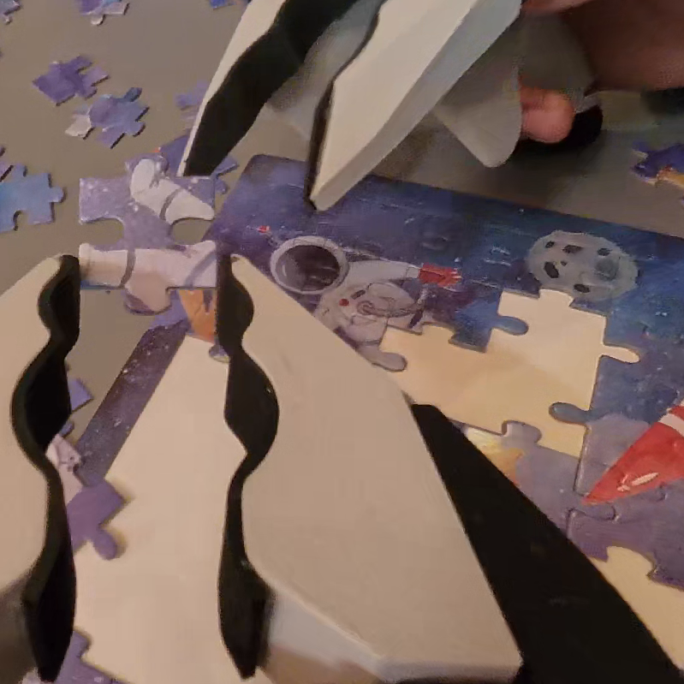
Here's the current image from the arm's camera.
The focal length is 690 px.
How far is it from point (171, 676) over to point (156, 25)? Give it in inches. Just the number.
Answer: 12.4
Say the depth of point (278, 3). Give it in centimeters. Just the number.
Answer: 20.4
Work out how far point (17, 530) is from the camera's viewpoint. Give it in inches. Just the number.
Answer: 2.7
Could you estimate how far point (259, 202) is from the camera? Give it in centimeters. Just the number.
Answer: 27.8
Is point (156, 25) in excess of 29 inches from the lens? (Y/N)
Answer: N
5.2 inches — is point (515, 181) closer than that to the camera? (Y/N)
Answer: N
